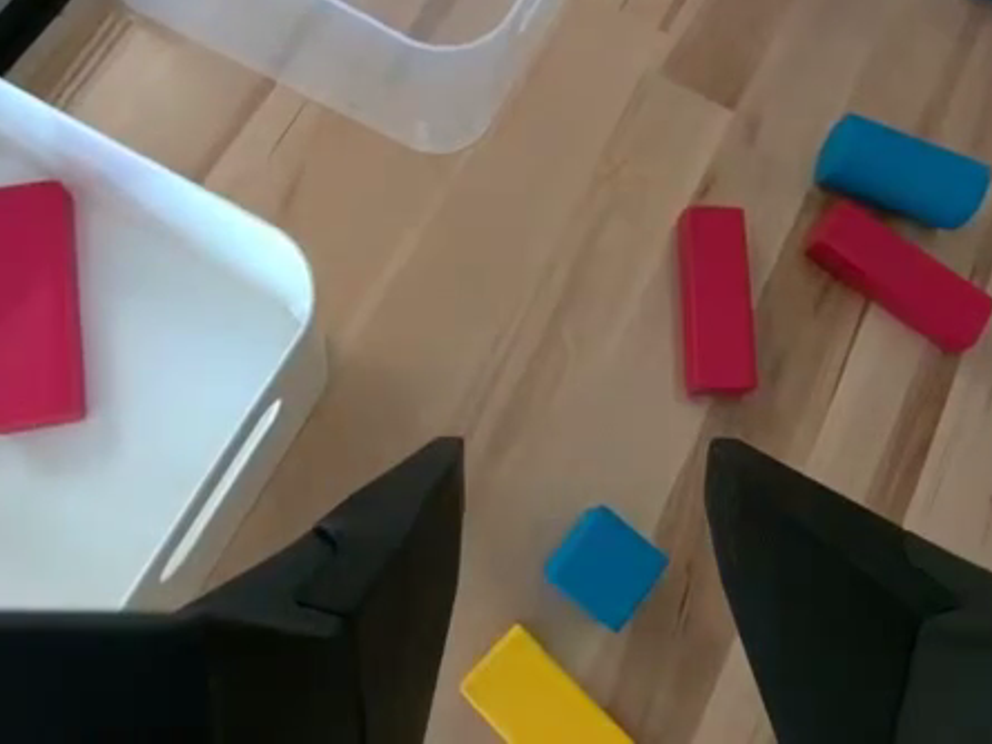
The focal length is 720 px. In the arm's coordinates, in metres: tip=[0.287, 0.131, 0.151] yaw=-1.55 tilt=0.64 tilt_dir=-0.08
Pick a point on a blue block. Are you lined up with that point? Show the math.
Blue block: pixel (607, 564)
Where the gripper would land, going straight down: (525, 529)
Gap right in the image: about 0.026 m
Gap up in the image: about -0.013 m
Image right, in the arm's axes = (cos(yaw), sin(yaw)) = (cos(-1.55), sin(-1.55)) = (0.021, -1.000)
Image up, in the arm's axes = (-sin(yaw), cos(yaw)) = (1.000, 0.021)
Move = gap right * image right + gap up * image up = 0.026 * (0.021, -1.000) + (-0.013) * (1.000, 0.021) = (-0.012, -0.026) m
Target = tip + move = (0.287, 0.131) + (-0.012, -0.026) = (0.275, 0.105) m
Length of the move = sqrt((-0.012)^2 + (-0.026)^2) = 0.029 m
Lined up (within 0.02 m)? 0.029 >= 0.02, so no
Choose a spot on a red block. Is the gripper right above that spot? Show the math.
Red block: pixel (27, 290)
Where the gripper would land, going straight down: (525, 529)
Gap right in the image: about -0.182 m
Gap up in the image: about 0.082 m
Image right, in the arm's axes = (cos(yaw), sin(yaw)) = (cos(-1.55), sin(-1.55)) = (0.021, -1.000)
Image up, in the arm's axes = (-sin(yaw), cos(yaw)) = (1.000, 0.021)
Move = gap right * image right + gap up * image up = -0.182 * (0.021, -1.000) + 0.082 * (1.000, 0.021) = (0.078, 0.184) m
Target = tip + move = (0.287, 0.131) + (0.078, 0.184) = (0.365, 0.315) m
Length of the move = sqrt(0.078^2 + 0.184^2) = 0.200 m
Lined up (within 0.02 m)? 0.200 >= 0.02, so no
